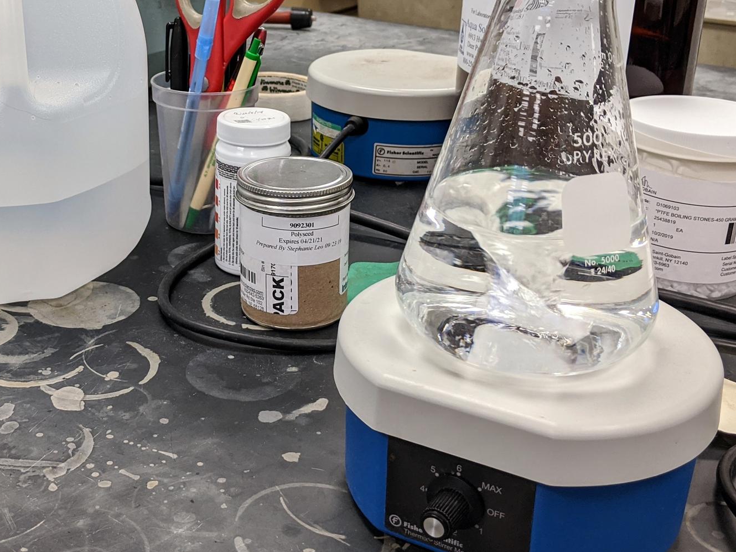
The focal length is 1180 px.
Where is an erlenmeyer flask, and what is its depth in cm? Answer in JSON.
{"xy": [543, 147], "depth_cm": 49.7}
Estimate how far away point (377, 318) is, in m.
0.515
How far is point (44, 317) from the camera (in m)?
0.645
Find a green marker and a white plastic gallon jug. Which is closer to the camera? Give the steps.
Green marker: at (231, 102), depth ~ 71.4 cm
White plastic gallon jug: at (0, 90), depth ~ 60.7 cm
Compare the depths: 60.7 < 71.4
Closer: white plastic gallon jug
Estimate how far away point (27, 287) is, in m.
0.649
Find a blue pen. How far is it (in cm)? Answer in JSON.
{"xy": [192, 99], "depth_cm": 70.7}
